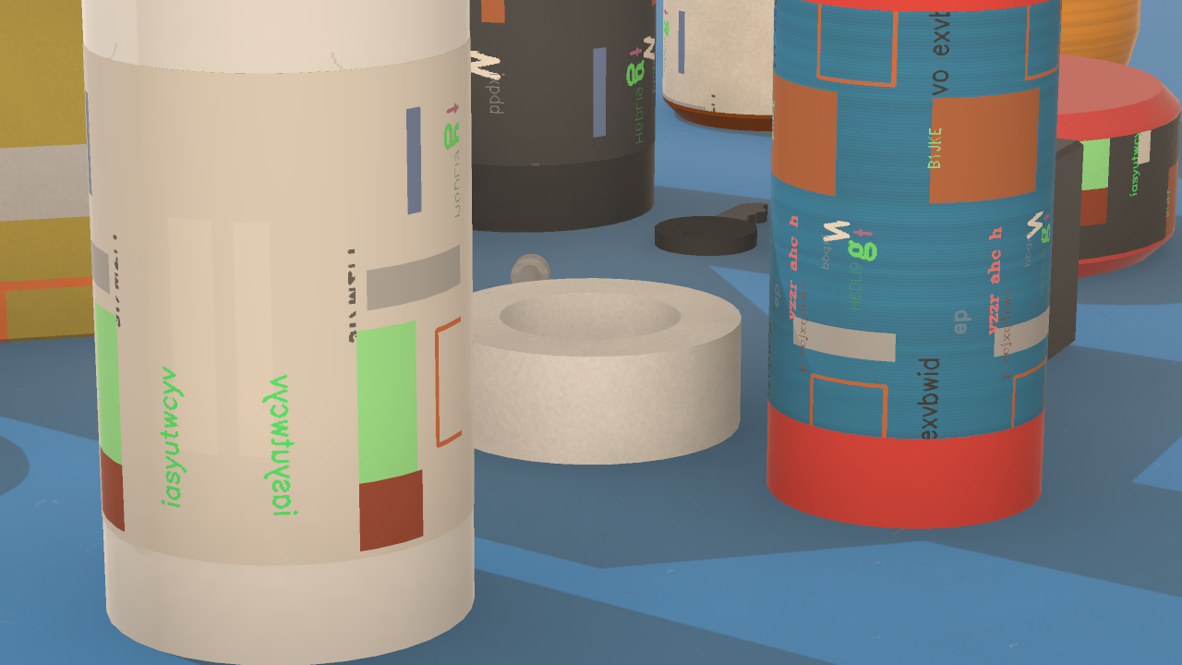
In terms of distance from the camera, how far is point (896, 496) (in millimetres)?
510

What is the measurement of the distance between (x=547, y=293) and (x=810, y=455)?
0.081m

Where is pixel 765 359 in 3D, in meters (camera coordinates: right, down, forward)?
(0.033, 0.005, 0.606)

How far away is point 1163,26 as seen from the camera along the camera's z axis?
959 millimetres

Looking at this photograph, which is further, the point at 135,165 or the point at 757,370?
the point at 757,370

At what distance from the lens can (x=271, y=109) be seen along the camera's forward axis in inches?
17.00

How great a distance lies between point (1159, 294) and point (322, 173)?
0.267 metres

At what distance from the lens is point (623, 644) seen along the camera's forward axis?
18.17 inches

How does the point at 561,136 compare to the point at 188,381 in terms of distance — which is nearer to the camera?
the point at 188,381

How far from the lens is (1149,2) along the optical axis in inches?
39.41

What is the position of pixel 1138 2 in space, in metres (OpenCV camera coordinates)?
(0.135, -0.081, 0.790)

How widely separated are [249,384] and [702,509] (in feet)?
0.342

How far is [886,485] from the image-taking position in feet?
1.673

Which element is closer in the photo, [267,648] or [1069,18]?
[267,648]

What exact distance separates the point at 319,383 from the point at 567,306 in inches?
5.54

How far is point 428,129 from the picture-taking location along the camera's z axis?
0.444 meters

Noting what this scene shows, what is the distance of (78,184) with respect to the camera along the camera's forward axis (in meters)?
0.612
